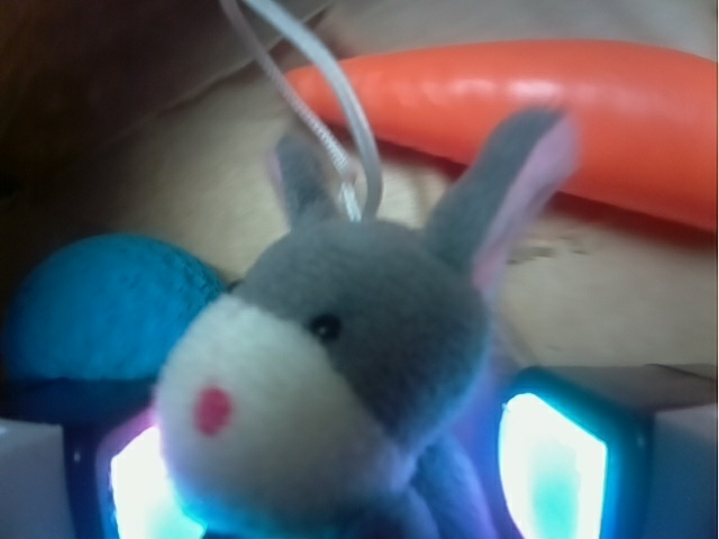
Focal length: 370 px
### What's the depth to the blue ball at <96, 326>, in centimetres? Answer in JSON.
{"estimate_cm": 6.2}

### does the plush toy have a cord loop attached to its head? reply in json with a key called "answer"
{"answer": "yes"}

### distance from camera to the orange carrot at <607, 112>, in centimetres? Answer in JSON.
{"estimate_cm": 5.6}

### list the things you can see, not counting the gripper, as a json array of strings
["grey and white plush animal", "blue ball", "orange carrot"]

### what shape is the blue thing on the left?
it's round, like a ball.

